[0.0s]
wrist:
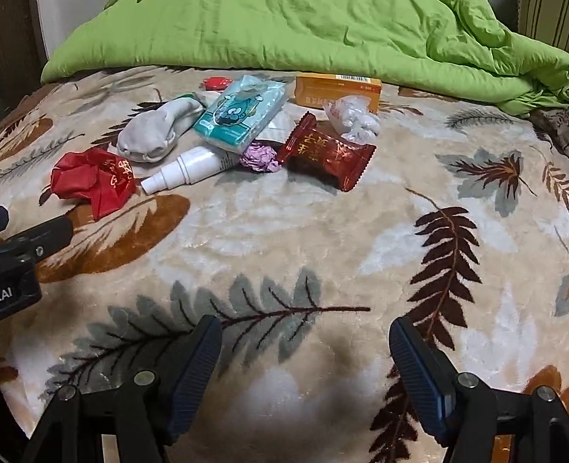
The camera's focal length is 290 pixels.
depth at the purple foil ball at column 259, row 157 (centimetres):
24.5
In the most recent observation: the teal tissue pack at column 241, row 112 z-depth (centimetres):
22.6
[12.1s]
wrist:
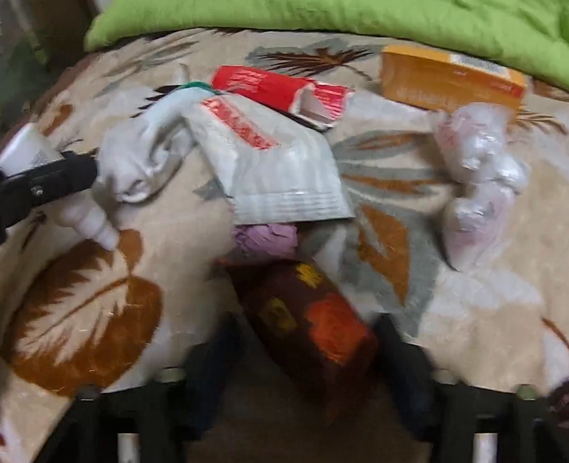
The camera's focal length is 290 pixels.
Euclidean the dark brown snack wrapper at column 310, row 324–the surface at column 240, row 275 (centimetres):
3.5
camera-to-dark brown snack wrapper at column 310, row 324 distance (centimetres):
9.0
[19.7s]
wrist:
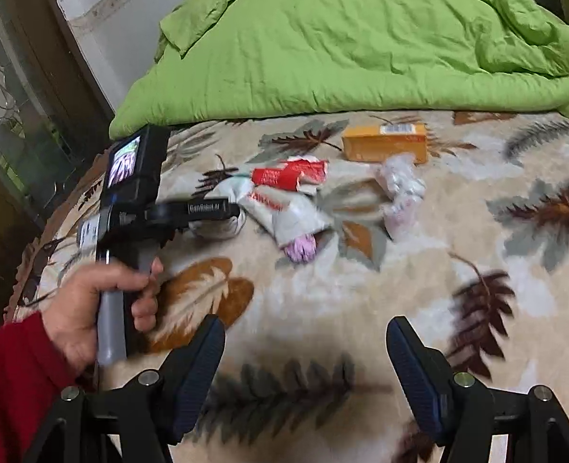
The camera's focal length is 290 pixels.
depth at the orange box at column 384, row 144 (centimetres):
32.5
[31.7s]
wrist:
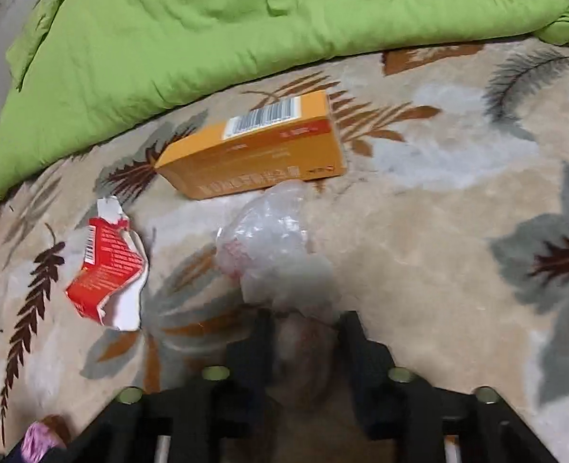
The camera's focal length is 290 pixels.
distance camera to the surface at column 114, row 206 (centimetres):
17.7
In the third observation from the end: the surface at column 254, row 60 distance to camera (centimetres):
28.2
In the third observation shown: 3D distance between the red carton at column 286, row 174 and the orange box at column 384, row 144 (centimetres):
12.4
